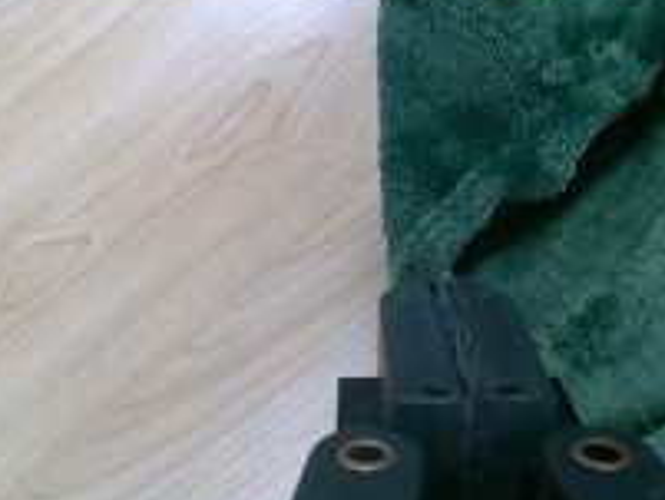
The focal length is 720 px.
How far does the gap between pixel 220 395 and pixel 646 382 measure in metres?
0.119

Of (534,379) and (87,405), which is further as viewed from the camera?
(87,405)

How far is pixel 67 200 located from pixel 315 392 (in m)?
0.100

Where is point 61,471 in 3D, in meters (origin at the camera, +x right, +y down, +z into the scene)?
(-0.069, 0.057, 0.183)

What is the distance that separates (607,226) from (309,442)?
98mm

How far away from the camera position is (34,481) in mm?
182

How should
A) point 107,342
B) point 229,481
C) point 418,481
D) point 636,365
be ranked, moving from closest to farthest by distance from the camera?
point 418,481
point 636,365
point 229,481
point 107,342

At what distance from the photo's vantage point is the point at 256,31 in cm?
24.7

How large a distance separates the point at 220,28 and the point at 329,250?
95 millimetres

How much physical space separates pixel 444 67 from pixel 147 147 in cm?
12.9

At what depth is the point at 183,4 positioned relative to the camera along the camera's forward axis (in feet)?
0.845

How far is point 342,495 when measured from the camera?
2.56 inches

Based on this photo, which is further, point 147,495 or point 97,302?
point 97,302

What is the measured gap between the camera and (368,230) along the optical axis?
205 millimetres

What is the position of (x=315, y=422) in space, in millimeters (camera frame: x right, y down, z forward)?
(-4, 44, 180)

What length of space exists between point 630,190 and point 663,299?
0.074ft

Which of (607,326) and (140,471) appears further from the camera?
(140,471)

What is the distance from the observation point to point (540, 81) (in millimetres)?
110

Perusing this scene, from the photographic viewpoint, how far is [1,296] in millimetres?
210

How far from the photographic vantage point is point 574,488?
6.4cm

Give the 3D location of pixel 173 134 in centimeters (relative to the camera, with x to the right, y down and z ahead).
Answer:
(-4.9, -3.6, 23.0)

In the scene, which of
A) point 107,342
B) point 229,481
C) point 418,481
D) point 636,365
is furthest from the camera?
point 107,342

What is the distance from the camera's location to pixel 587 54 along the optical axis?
0.358 feet
